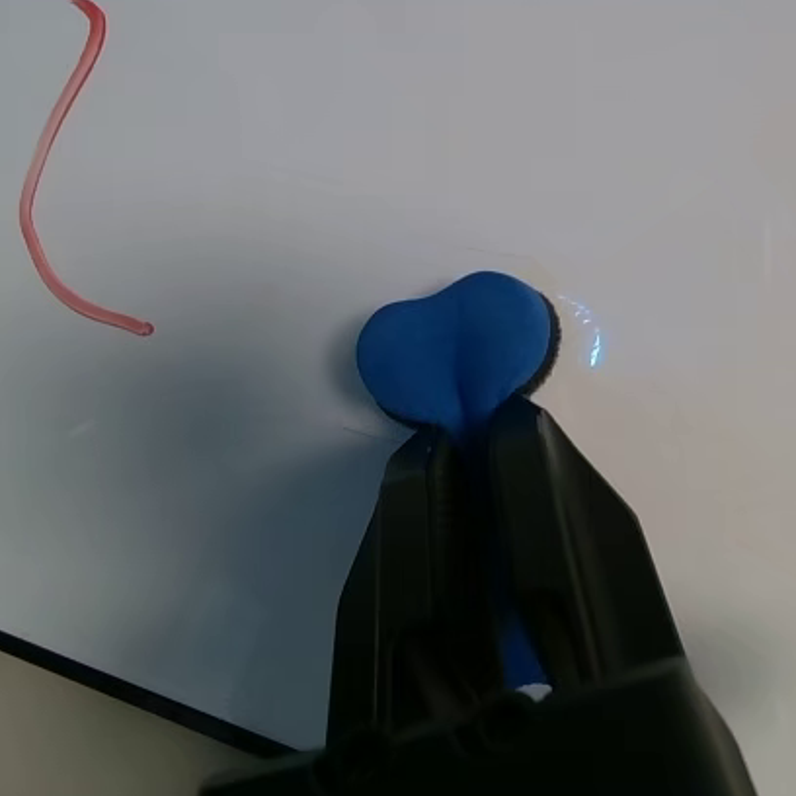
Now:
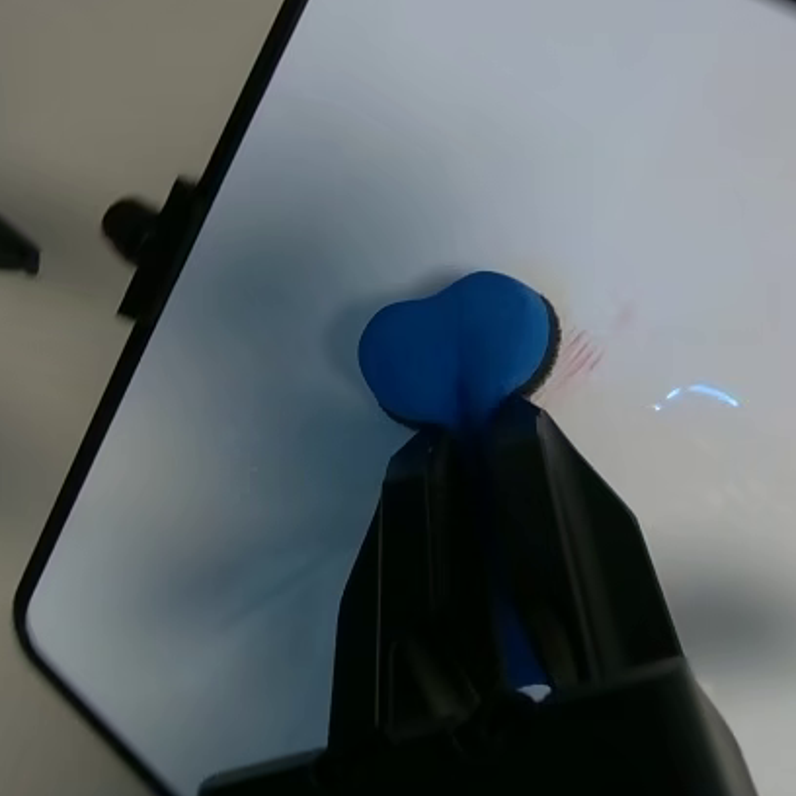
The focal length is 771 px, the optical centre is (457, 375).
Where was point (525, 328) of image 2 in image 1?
moved
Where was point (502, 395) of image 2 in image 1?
on the gripper
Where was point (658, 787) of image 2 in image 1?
on the gripper
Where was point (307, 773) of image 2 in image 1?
on the gripper
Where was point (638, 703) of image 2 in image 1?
on the gripper
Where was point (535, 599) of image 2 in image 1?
on the gripper
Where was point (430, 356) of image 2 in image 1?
moved
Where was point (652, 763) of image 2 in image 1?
on the gripper
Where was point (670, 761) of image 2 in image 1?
on the gripper
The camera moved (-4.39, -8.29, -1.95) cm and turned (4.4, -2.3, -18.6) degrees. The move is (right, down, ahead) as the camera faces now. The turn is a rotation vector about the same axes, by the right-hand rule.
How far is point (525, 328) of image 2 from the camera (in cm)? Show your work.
Same point in image 1: it moved, so can't triangulate
Depth ≈ 13.0 cm
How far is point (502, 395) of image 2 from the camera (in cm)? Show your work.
Same point in image 1: it moves with the camera, so can't triangulate
Depth ≈ 12.7 cm
